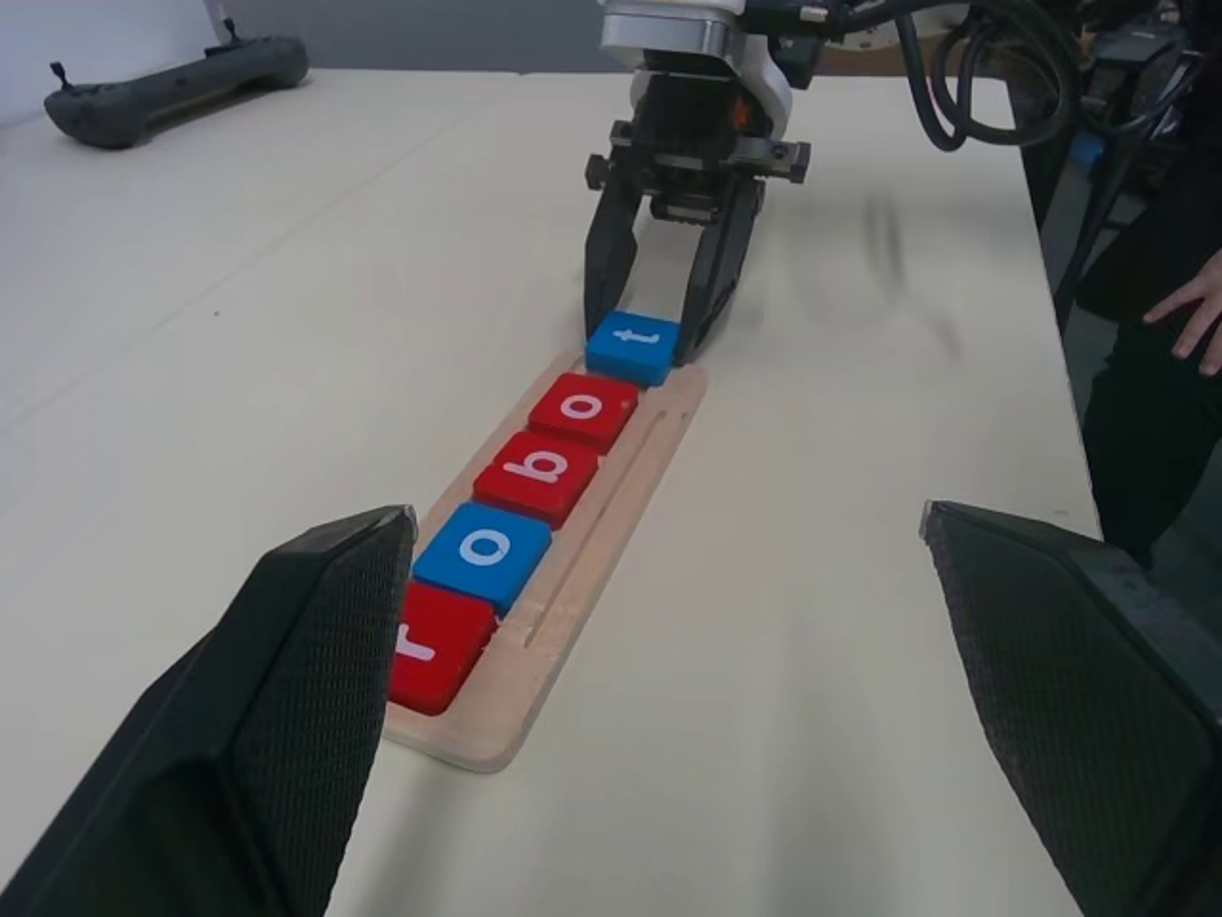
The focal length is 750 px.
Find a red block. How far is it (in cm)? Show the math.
Position in the image: (447, 629)
Edge pixels: (422, 711), (455, 593)
Span in pixels = sqrt((455 - 422)^2 + (711 - 593)^2) = 123 px
Real span ≈ 3.2 cm
Depth = focal length * real span / span in pixels = 750 * 3.2 / 123 = 19.5 cm
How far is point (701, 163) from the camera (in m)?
0.275
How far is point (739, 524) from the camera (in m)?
0.226
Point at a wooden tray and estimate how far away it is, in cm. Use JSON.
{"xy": [478, 734], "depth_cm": 17.2}
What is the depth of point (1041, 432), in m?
0.254
